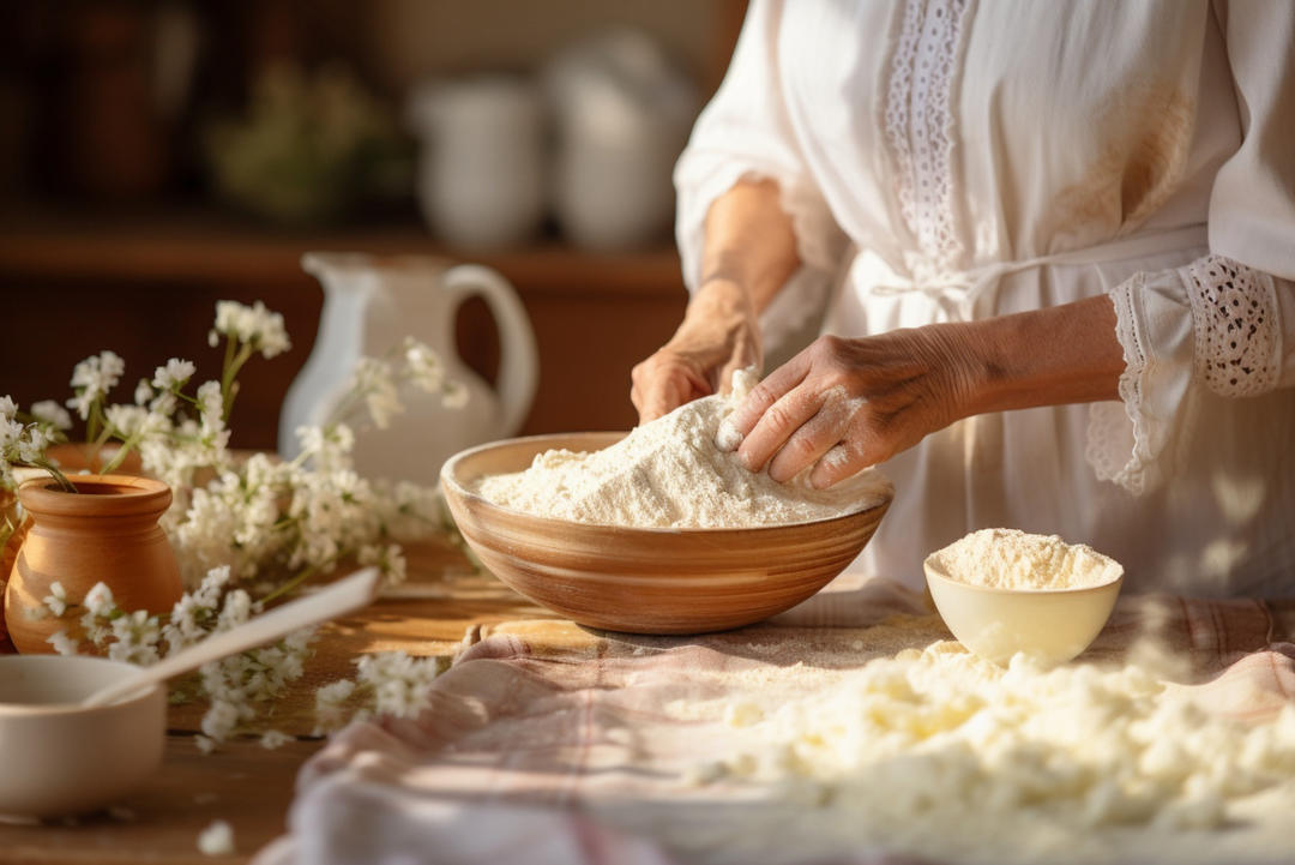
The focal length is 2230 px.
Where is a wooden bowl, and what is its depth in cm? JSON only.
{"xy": [643, 557], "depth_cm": 127.4}
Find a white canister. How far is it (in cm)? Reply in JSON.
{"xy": [616, 139], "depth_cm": 258.7}
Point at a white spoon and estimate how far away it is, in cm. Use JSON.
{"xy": [252, 635], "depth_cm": 111.1}
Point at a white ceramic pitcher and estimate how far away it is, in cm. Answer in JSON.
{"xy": [423, 317], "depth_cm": 170.0}
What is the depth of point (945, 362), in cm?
136.8
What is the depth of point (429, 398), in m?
1.676
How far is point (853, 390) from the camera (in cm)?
133.3
